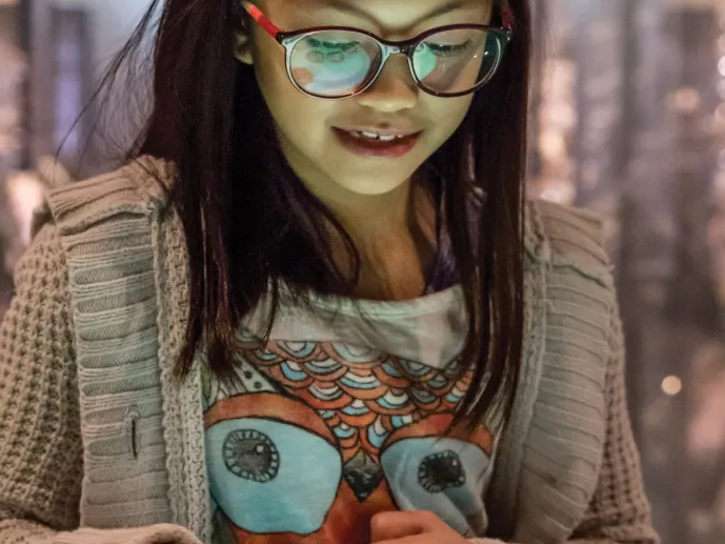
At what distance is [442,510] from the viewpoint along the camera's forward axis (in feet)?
2.84

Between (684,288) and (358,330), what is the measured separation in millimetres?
588

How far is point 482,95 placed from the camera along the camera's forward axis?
0.86m

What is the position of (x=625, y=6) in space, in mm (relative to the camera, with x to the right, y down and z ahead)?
(274, -277, 1325)

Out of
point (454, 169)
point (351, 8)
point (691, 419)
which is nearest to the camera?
point (351, 8)

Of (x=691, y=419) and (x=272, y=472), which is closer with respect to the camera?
(x=272, y=472)

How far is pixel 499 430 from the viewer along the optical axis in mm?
897

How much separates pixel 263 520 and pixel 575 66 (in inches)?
28.9

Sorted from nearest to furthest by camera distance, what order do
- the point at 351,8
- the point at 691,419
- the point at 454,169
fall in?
the point at 351,8, the point at 454,169, the point at 691,419

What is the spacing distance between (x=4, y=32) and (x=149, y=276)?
1.25 feet

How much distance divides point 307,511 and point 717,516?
526mm

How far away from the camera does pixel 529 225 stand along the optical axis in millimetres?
912

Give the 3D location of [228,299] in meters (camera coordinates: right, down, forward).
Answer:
(-0.09, 0.02, 0.82)

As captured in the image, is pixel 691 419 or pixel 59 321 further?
pixel 691 419

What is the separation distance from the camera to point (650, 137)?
53.0 inches

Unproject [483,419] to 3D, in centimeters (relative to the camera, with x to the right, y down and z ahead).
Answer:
(8, 10, 88)

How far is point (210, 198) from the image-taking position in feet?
2.68

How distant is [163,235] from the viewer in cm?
83

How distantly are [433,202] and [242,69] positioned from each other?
0.56 ft

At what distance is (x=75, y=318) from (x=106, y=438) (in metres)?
0.08

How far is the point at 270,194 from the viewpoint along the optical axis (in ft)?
2.77

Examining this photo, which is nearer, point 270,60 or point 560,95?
point 270,60

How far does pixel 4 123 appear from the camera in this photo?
4.69ft
